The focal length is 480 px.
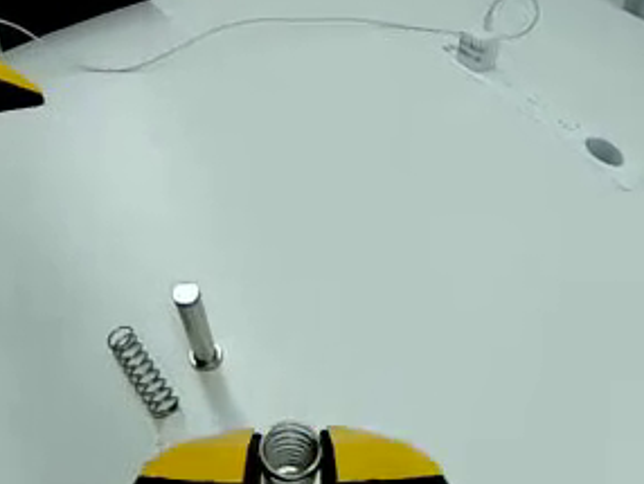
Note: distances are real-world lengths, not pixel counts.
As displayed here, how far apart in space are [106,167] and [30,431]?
207 millimetres

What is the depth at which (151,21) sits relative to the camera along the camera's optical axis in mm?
527

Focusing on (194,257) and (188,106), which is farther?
(188,106)

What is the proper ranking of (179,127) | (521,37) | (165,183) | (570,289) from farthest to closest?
(521,37), (179,127), (165,183), (570,289)

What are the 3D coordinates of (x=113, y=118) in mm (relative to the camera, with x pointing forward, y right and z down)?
(375, -181, -107)

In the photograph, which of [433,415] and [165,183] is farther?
[165,183]

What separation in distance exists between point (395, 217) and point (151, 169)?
0.178m

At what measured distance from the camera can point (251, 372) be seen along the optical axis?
230 millimetres

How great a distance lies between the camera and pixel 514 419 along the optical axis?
215mm

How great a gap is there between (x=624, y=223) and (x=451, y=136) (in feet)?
0.526

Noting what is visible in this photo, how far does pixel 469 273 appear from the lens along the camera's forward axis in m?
0.278

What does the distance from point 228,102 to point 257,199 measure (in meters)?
0.128

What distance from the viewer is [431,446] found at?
0.677 ft

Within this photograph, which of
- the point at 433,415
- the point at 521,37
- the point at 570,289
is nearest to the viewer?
the point at 433,415

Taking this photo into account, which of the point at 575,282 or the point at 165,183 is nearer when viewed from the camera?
the point at 575,282

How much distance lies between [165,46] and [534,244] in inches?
16.73

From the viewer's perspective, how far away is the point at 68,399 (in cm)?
20.8

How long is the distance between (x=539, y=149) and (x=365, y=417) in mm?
277

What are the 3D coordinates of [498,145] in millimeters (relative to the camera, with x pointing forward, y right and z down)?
(370, 148, -78)

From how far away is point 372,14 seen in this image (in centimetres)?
54.9

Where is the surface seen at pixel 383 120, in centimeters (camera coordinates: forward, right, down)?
(38.4, 5.2, -10.1)

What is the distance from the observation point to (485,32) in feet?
1.434

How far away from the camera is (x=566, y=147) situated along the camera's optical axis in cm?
37.6
